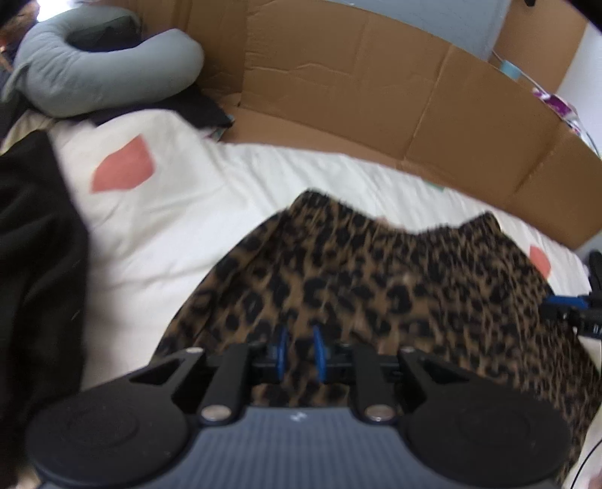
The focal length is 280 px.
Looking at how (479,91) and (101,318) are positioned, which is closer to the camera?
(101,318)

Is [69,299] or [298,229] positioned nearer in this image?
[69,299]

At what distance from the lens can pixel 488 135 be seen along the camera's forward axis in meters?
0.312

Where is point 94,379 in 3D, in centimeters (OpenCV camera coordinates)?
(-15.3, 8.8, 15.7)

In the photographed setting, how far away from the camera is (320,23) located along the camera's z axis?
0.270 metres

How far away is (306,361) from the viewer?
18.1cm

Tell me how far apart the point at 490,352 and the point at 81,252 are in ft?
1.137

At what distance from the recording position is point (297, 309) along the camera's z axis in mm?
202

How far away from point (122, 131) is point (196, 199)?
4.58 inches

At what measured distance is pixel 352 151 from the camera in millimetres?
396

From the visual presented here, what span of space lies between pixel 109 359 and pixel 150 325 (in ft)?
0.148

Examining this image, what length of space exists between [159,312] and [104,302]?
0.050m

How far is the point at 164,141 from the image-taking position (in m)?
0.250

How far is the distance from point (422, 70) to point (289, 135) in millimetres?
221

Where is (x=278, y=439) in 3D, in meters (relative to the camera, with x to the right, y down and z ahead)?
(-0.004, 0.037, 0.050)

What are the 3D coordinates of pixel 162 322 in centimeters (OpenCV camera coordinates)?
(-10.5, 4.7, 19.8)

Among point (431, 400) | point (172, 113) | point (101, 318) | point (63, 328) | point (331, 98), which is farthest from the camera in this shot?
point (331, 98)

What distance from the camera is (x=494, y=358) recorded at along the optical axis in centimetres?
19.8

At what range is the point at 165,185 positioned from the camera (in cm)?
24.4

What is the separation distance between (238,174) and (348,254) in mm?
146

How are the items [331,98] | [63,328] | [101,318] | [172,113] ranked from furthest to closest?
[331,98], [172,113], [101,318], [63,328]

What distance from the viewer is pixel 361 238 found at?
0.242 metres
